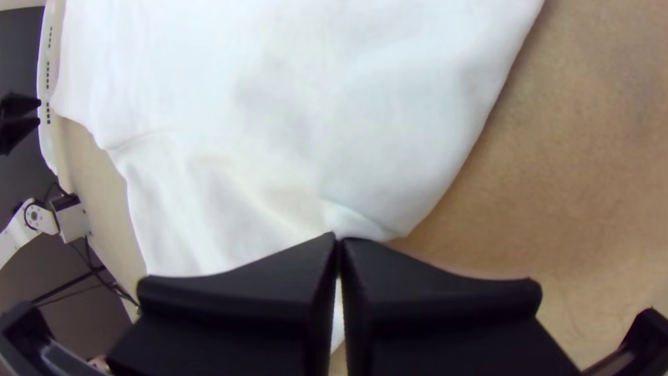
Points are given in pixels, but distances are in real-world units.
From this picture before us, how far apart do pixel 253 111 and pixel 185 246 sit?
0.336 feet

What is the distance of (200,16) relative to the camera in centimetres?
11.2

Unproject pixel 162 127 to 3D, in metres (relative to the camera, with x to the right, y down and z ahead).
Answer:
(-0.101, -0.033, 0.144)

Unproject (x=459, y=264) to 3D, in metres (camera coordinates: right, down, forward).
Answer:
(0.047, 0.030, 0.099)

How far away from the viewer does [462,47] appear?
71 millimetres

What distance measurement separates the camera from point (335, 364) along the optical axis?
0.152 meters

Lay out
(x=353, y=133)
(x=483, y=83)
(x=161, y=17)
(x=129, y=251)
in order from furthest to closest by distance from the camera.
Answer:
(x=129, y=251) → (x=161, y=17) → (x=353, y=133) → (x=483, y=83)

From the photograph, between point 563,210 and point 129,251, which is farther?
point 129,251

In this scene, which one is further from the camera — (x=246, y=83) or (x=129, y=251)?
(x=129, y=251)

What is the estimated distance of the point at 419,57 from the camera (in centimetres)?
7.8

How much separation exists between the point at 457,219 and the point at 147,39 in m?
0.198

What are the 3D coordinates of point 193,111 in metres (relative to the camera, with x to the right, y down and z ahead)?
(-0.072, -0.037, 0.129)

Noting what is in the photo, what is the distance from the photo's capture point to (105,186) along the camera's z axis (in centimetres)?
24.0

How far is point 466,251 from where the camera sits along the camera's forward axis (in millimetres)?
96

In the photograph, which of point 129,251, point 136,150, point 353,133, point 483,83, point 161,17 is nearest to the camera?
point 483,83

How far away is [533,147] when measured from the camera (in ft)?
0.245

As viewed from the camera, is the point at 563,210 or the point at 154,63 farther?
the point at 154,63

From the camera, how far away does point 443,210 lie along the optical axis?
95 millimetres

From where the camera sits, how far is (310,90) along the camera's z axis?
0.324 feet

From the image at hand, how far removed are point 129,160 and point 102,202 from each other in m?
0.170

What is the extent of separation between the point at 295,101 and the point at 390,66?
0.038m

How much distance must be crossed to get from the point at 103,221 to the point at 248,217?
1.007ft

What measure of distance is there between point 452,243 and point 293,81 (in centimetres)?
8.4
